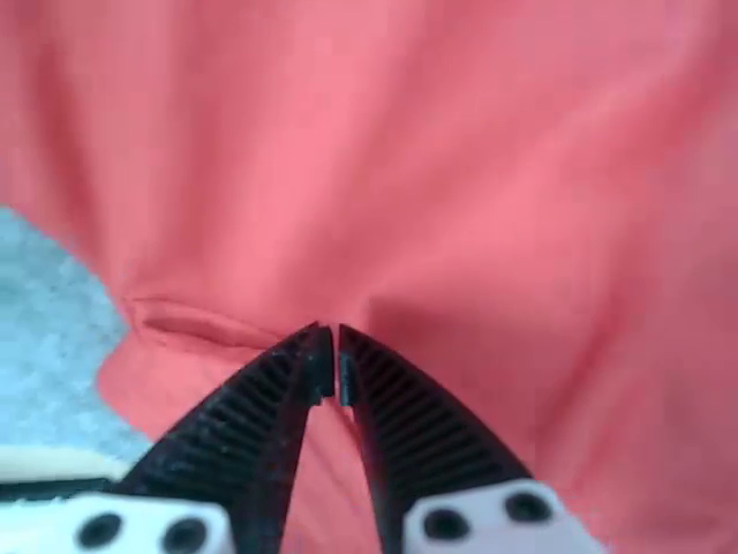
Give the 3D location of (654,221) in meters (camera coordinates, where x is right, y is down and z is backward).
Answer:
(0.065, -0.011, -0.117)

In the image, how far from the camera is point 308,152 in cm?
11.9

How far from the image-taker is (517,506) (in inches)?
3.12

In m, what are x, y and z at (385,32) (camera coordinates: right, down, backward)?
(0.005, -0.048, -0.105)

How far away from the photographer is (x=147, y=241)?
5.19 inches

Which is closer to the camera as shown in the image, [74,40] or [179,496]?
[179,496]

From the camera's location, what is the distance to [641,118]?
0.356 feet

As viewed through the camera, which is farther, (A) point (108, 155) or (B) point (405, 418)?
(A) point (108, 155)

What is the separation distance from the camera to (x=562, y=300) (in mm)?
128

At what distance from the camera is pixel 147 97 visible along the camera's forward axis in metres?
0.12

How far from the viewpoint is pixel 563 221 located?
0.12 metres

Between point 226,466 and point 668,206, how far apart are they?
0.343ft

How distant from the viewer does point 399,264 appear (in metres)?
0.13

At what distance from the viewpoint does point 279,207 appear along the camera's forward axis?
125 millimetres

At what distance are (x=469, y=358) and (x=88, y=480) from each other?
14.7 cm

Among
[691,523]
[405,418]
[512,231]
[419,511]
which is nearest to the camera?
[419,511]

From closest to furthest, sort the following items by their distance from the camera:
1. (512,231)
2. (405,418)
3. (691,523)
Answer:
1. (405,418)
2. (512,231)
3. (691,523)

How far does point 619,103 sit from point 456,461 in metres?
0.08

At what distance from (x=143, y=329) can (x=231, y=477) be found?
7.1 cm

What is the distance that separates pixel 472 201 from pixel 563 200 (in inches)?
0.79

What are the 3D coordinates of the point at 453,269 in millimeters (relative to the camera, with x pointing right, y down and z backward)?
(22, 0, -127)

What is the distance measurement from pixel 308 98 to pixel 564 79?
53 mm
